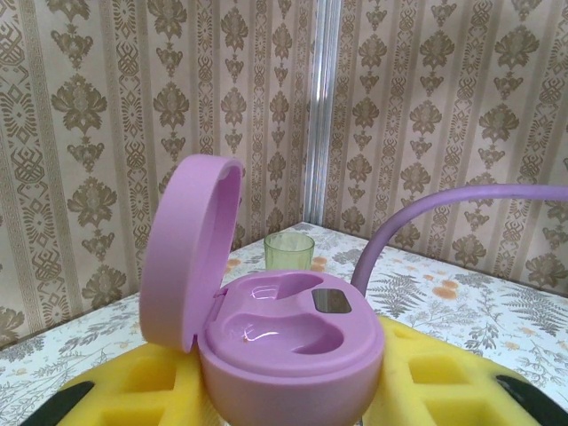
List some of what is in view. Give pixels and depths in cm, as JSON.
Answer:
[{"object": "case", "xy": [284, 337], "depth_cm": 7.6}]

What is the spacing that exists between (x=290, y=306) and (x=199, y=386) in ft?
0.093

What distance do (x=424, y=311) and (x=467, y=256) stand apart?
0.274 metres

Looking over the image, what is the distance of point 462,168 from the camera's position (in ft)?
2.384

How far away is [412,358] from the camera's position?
68mm

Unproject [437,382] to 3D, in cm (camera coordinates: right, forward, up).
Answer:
(3.1, 6.9, -3.4)

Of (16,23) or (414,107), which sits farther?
(414,107)

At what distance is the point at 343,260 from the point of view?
0.721 m

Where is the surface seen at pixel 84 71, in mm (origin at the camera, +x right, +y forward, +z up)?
(-265, 449, 186)

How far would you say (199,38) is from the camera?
0.574 metres

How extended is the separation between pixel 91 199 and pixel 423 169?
2.155ft

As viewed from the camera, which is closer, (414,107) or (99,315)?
(99,315)

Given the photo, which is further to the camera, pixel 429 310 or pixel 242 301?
pixel 429 310

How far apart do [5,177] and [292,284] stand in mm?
457

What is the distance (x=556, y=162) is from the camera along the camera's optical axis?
2.070 ft

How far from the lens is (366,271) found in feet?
0.475

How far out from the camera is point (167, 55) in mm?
536

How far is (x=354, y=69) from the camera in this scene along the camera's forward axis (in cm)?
82.1
